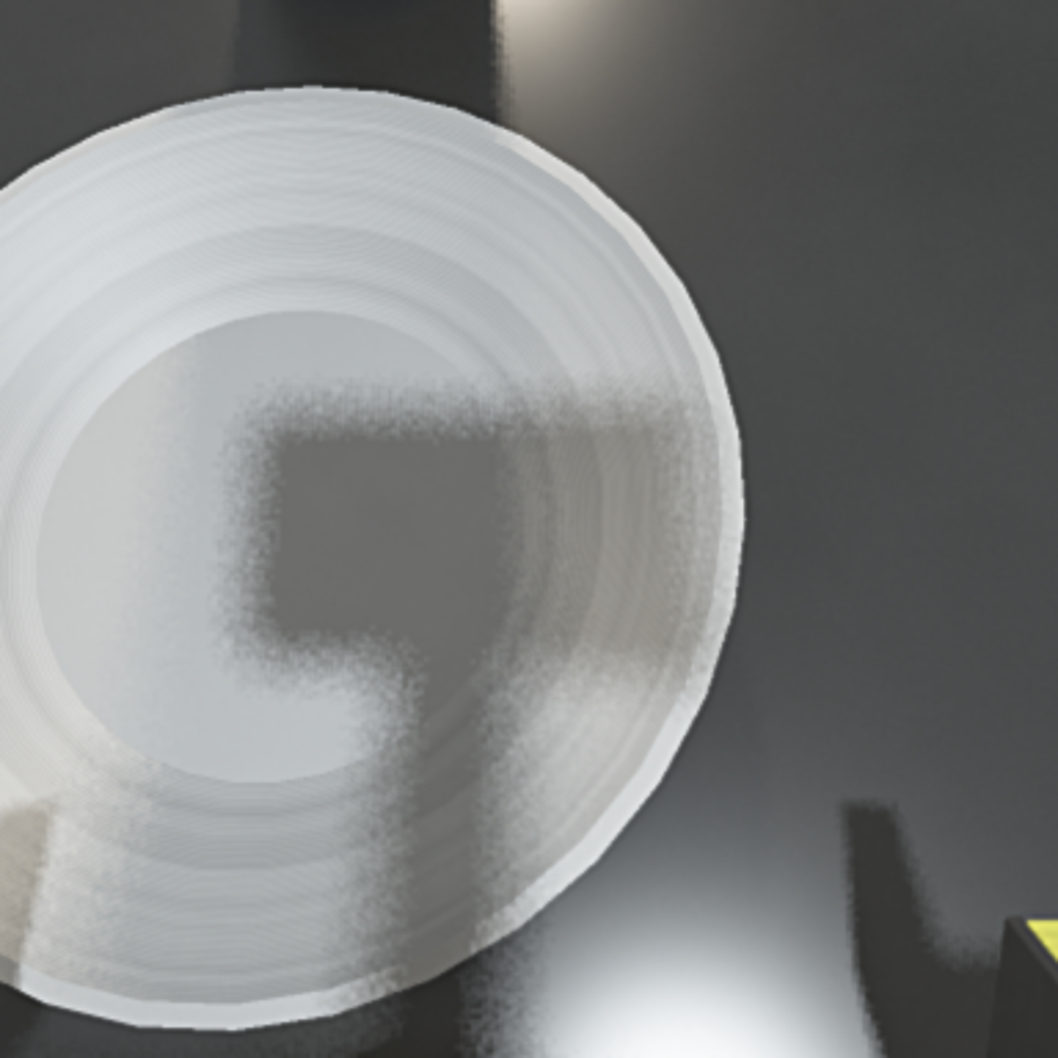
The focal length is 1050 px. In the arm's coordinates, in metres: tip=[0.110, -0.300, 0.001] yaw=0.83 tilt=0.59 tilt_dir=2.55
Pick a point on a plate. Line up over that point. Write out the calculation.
Plate: at (260, 557)
Spot straight below the gripper: (491, 972)
Error right in the picture ~ -0.038 m
Error up in the picture ~ 0.065 m
Picture right, in the arm's axes = (cos(yaw), sin(yaw)) = (cos(0.83), sin(0.83)) = (0.675, 0.738)
Picture up, in the arm's axes = (-sin(yaw), cos(yaw)) = (-0.738, 0.675)
Move = error right * picture right + error up * picture up = -0.038 * (0.675, 0.738) + 0.065 * (-0.738, 0.675) = (-0.074, 0.016) m
Target = tip + move = (0.110, -0.300) + (-0.074, 0.016) = (0.036, -0.284) m
Distance to move = sqrt((-0.074)**2 + 0.016**2) = 0.076 m
Lined up to begin with (within 0.02 m)? 0.076 >= 0.02, so no
